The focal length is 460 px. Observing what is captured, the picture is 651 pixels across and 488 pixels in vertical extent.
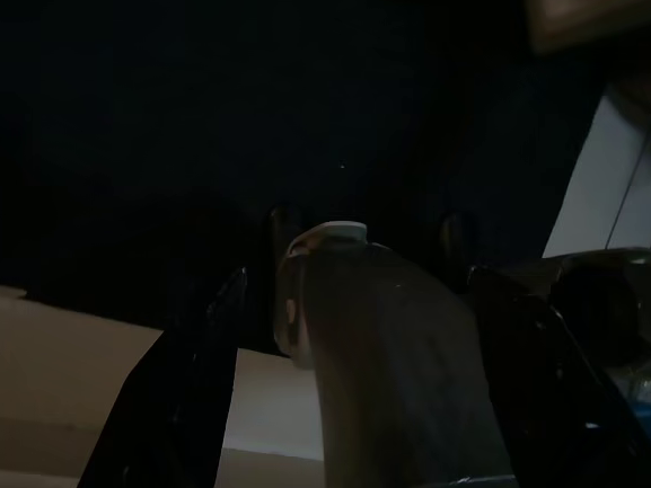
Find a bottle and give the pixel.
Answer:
(386, 364)

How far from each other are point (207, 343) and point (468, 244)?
2.110ft

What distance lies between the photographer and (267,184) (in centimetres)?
60.1

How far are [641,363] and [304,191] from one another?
415 mm

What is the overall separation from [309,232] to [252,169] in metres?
0.297

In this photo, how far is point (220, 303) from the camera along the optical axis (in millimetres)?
91

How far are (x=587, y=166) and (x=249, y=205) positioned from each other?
22.13 inches

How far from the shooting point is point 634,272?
37.5cm

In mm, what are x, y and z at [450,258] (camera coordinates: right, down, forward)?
(183, 21, 669)

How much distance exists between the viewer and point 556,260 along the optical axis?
1.449 ft

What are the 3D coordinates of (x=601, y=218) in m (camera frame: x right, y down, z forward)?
(0.482, -0.045, 0.789)

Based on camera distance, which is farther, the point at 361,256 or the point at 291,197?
the point at 291,197

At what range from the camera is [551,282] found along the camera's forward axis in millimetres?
421

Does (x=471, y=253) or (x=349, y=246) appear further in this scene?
(x=471, y=253)

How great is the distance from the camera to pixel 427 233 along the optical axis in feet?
2.218

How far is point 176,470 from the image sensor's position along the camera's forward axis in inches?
2.77

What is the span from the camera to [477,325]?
105 millimetres
